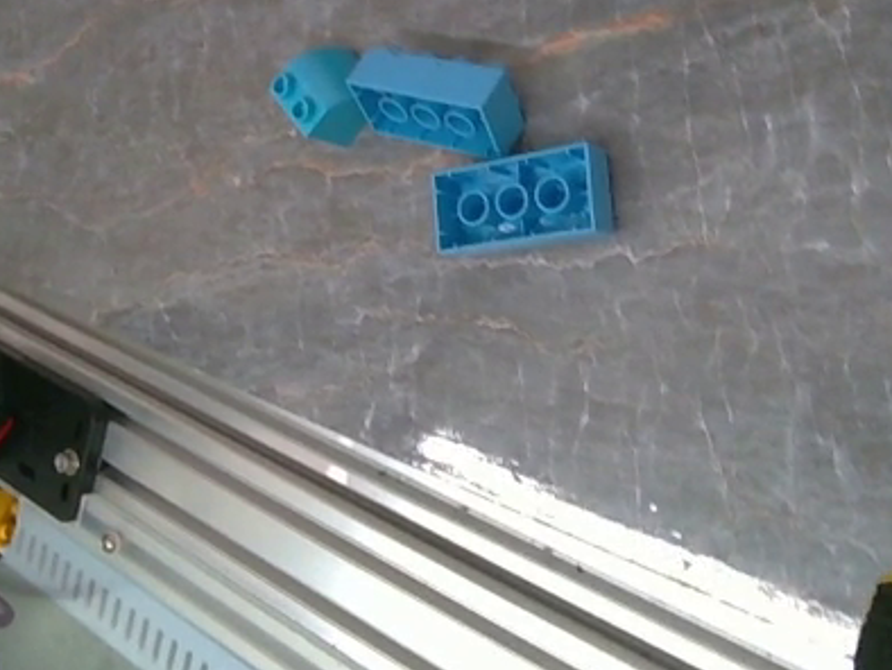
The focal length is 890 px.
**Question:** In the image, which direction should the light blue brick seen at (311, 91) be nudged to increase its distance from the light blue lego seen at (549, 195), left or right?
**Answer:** left

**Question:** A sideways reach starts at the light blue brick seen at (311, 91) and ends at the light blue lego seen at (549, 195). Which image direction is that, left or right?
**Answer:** right

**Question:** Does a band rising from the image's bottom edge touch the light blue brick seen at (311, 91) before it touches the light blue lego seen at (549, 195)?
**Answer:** no

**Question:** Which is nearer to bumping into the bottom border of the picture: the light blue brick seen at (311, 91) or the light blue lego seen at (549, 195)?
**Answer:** the light blue lego

